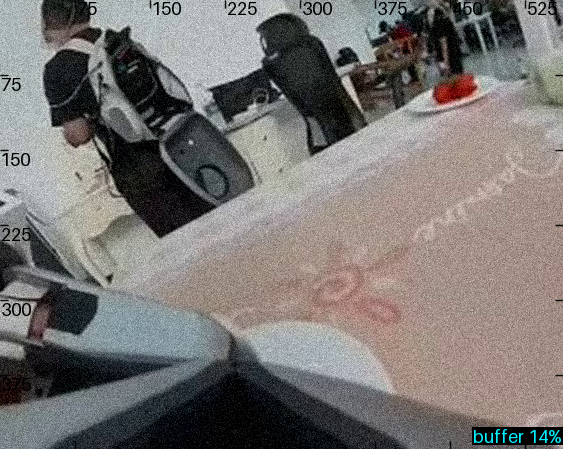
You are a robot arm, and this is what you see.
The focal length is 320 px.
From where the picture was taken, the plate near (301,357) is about 0.182m away.
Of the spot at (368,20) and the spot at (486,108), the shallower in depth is the spot at (486,108).
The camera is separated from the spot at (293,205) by 0.401m.
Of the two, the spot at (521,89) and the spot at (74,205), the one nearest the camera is the spot at (521,89).
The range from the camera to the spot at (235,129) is 1.735m.
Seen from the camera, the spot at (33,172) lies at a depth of 1.713m.
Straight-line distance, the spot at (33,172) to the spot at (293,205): 2.095m.
